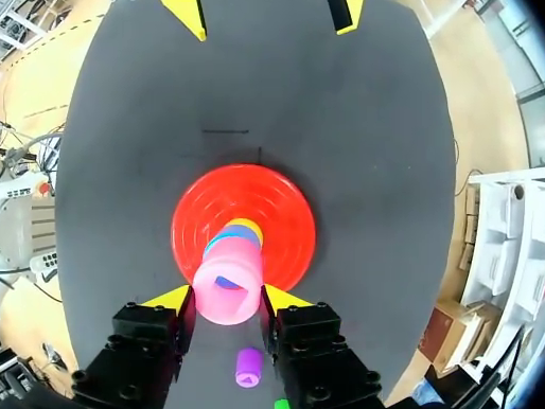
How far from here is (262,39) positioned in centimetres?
26.1

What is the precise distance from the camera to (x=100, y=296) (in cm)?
25.8

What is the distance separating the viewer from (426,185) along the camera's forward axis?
0.280m

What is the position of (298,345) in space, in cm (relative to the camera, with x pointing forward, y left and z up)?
(7.2, -1.2, -5.2)

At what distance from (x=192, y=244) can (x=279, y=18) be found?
0.354 m

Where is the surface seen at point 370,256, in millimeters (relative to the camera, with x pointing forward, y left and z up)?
(279, -135, -69)

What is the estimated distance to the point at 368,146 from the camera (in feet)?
0.897

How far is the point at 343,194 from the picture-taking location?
0.899 feet

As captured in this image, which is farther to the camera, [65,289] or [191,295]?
[65,289]

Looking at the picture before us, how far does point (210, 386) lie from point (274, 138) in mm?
398

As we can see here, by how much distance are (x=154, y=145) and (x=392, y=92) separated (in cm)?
35.2

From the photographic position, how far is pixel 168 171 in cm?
26.0

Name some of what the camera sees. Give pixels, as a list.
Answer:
- pink cylinder (227, 283)

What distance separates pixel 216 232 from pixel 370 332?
277 millimetres

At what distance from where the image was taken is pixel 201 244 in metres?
0.243

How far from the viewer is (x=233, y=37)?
25.8 centimetres
